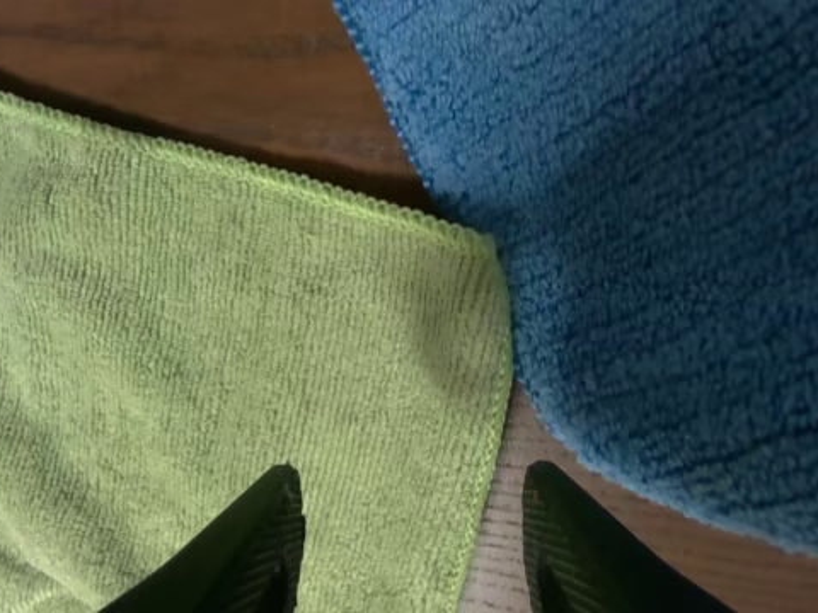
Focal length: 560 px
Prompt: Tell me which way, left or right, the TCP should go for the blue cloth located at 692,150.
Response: right

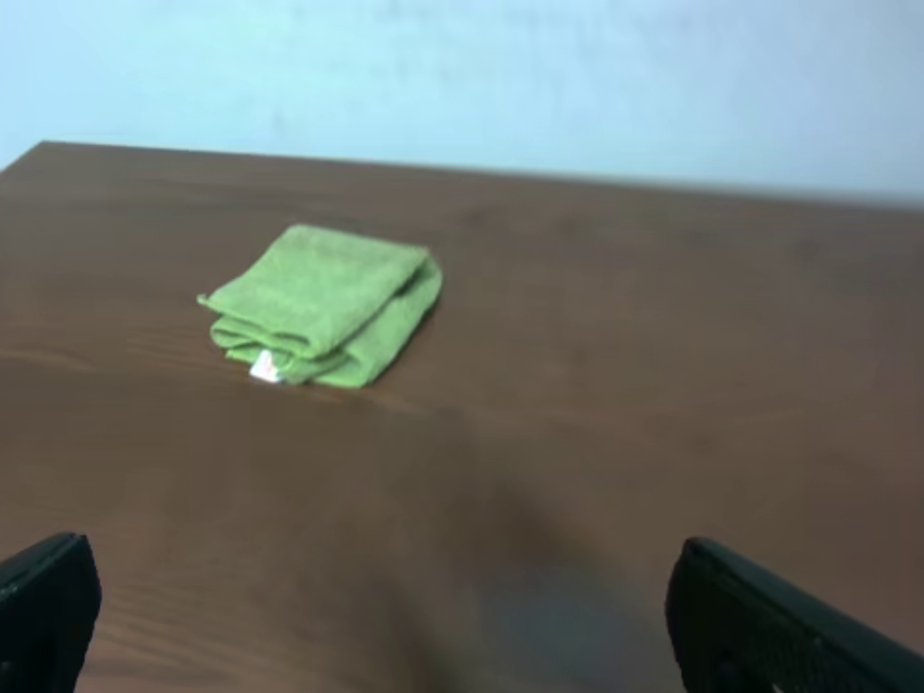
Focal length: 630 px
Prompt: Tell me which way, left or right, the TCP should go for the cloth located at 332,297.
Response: left

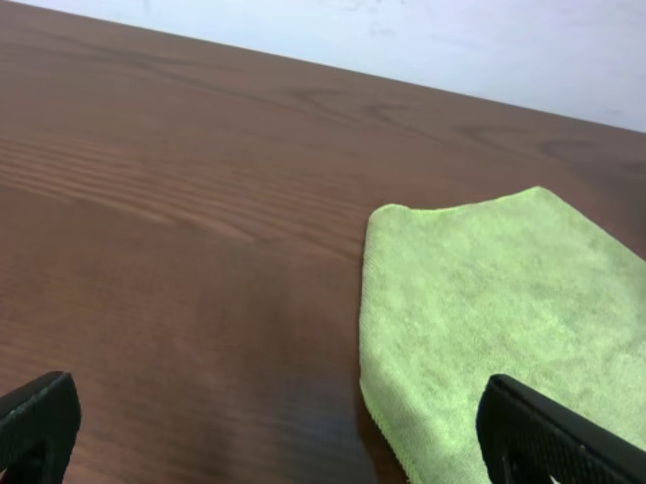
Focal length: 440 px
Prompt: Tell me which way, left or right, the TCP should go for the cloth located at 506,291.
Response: right

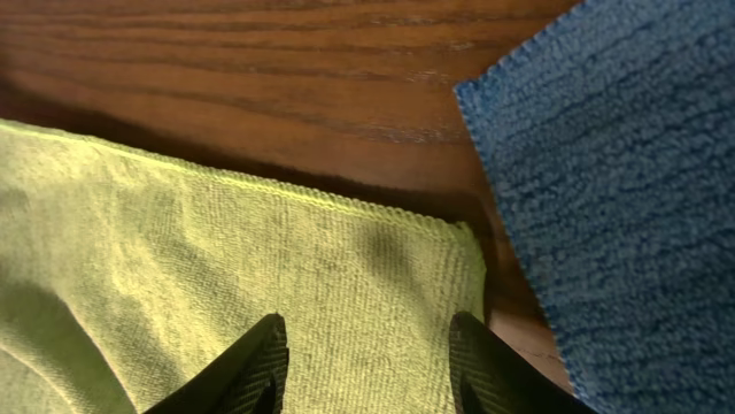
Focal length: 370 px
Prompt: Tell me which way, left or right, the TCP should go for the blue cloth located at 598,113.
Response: right

